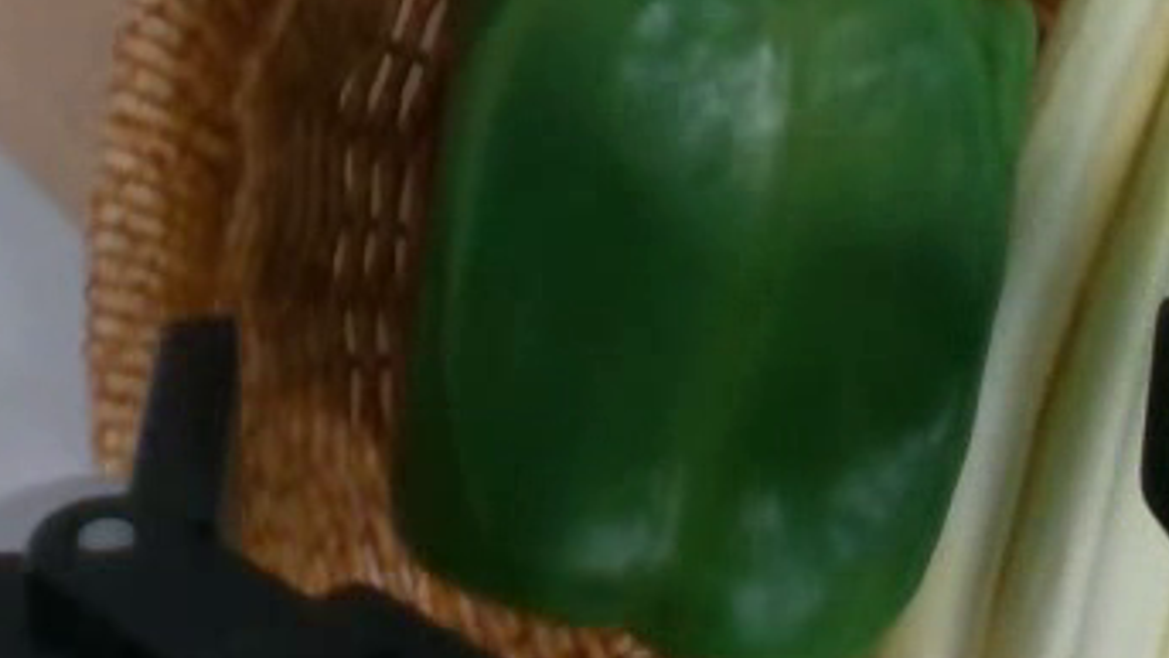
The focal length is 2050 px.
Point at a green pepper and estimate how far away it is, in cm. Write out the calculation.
Pixel: (710, 274)
Opposite edges: (426, 234), (989, 317)
Size in pixels = sqrt((989 - 426)^2 + (317 - 234)^2) = 569 px
Actual size ≈ 5.8 cm
Depth = focal length * actual size / size in pixels = 2050 * 5.8 / 569 = 20.9 cm
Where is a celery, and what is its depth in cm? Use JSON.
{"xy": [1105, 66], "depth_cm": 24.7}
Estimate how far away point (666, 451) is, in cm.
21.2
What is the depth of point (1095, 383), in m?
0.238
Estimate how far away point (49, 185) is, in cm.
29.0
